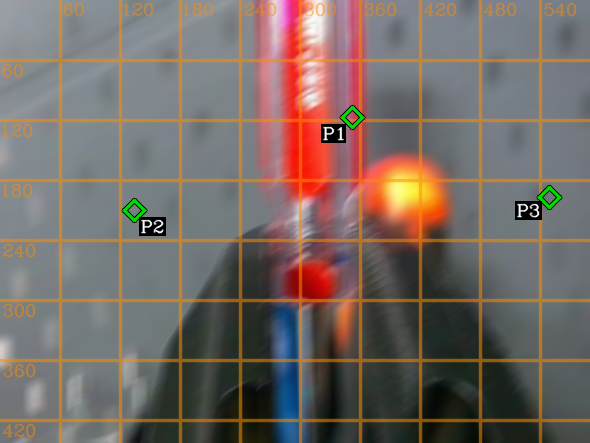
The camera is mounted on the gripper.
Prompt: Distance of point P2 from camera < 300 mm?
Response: yes

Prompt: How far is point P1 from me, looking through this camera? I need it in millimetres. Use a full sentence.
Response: The camera is separated from point P1 by 100 mm.

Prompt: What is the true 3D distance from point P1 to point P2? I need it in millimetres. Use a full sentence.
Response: The actual distance between point P1 and point P2 is close to 92 mm.

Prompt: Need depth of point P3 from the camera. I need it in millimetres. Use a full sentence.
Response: From the viewpoint of this photo, point P3 is 169 mm away.

